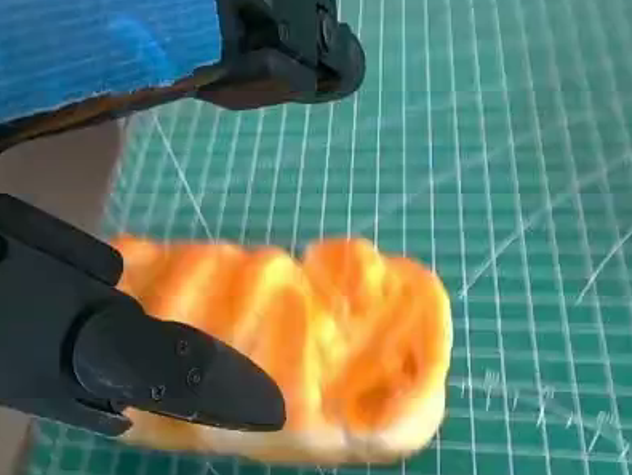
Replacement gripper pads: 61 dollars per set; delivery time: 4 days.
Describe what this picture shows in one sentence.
A black robotic gripper is held close to a golden-orange, bread-like object lying on a green surface marked with a white grid.
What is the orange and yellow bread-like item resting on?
A green mat with gridlines
From the mat at pixel (557, 101), how far is the surface at (517, 5)? (Unit: cm) Digits only.
6.1
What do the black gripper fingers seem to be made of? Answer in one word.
Plastic
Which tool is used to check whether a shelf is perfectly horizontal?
A spirit level
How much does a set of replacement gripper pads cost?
A set of replacement gripper pads costs 61 dollars.
